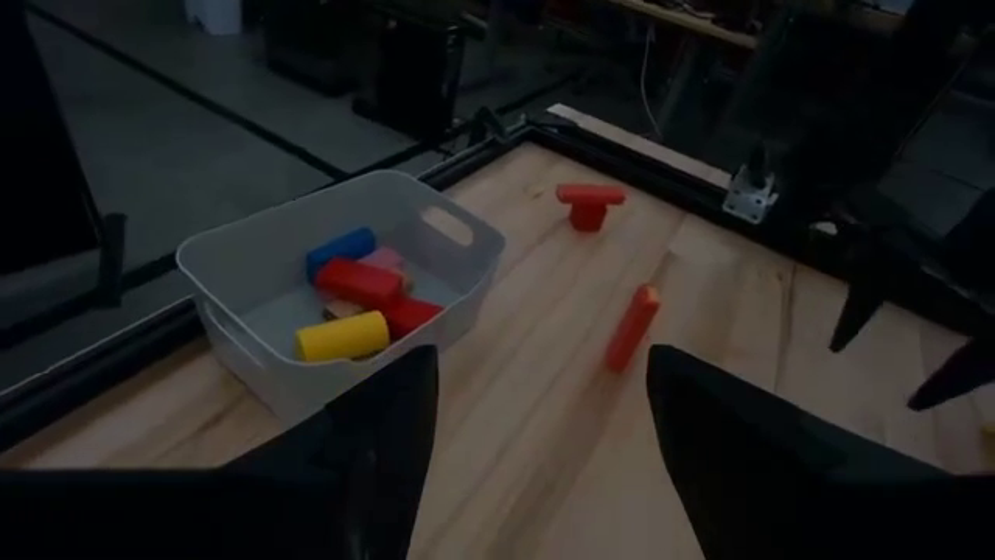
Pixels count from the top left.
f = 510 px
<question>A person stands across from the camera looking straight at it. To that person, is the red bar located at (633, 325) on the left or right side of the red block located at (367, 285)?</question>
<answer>Left</answer>
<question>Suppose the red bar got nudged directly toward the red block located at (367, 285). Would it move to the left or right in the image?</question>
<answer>Left</answer>
